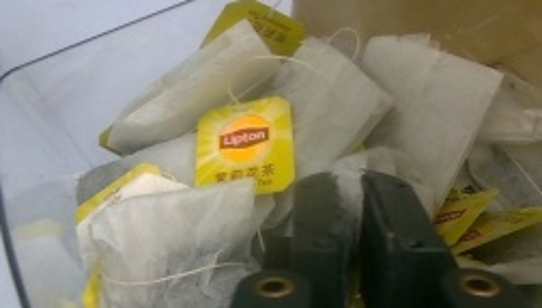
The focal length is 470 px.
At what distance from the camera does the bin @ (33, 136) appear, in millimeters? Answer in a sentence.
Answer:
The camera's distance to the bin @ (33, 136) comes out to 289 mm.
At what distance from the camera does point (41, 149) appear, in millimeters? Tell me briefly.
Answer:
The camera's distance to point (41, 149) comes out to 284 mm.
At what distance from the camera does point (177, 274) appear, in millimeters? Tell me briefly.
Answer:
The camera's distance to point (177, 274) comes out to 88 mm.
